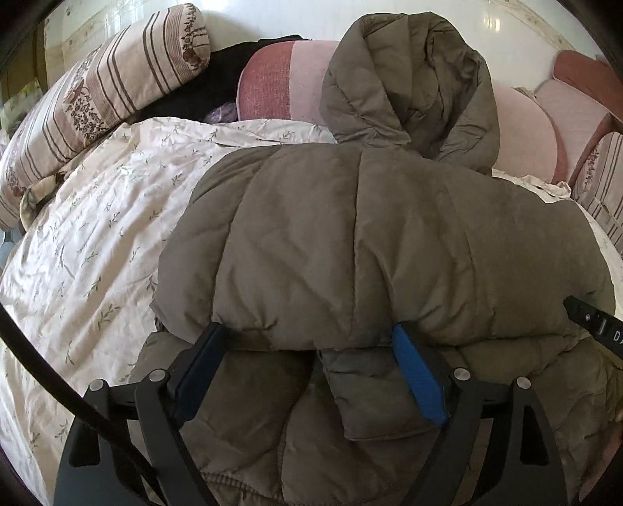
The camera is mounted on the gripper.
20 inches — is pixel (234, 131) closer than that to the camera?
A: No B: Yes
Answer:
B
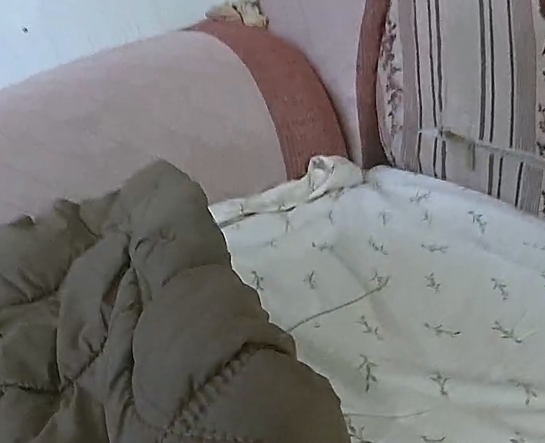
30 inches — is pixel (317, 233) closer than that to the camera?
A: No B: Yes
Answer:
B
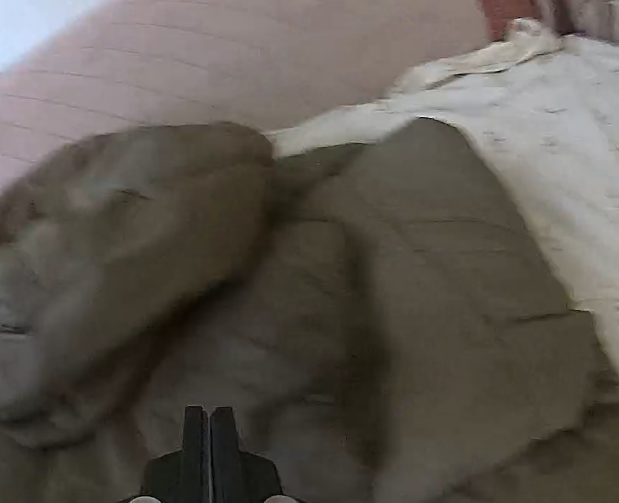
14 inches — is pixel (524, 342) closer than that to the camera?
A: Yes B: No
Answer:
A
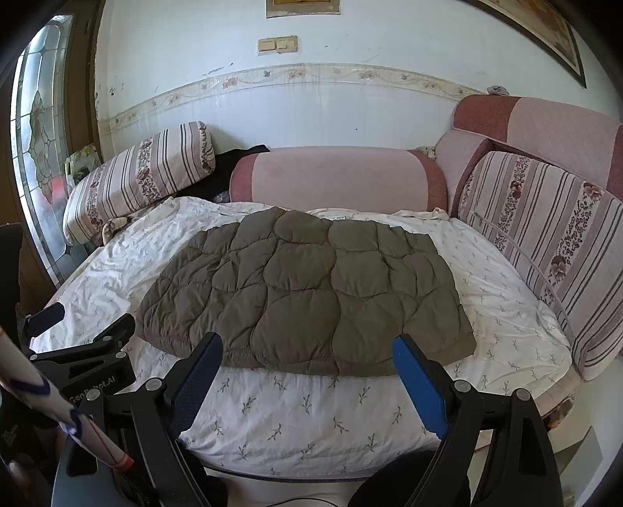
60 inches — is pixel (386, 110) closer than that to the camera?
A: Yes B: No
Answer:
A
